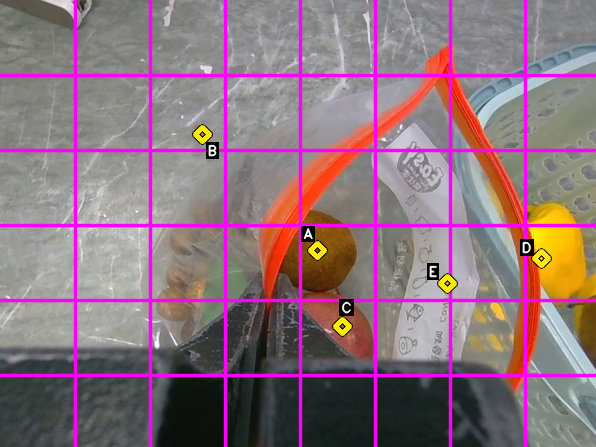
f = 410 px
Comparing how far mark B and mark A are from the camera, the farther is mark B.
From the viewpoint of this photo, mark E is 0.209 m away.
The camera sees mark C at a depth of 0.249 m.
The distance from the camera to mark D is 0.349 m.
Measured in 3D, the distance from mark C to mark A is 0.050 m.
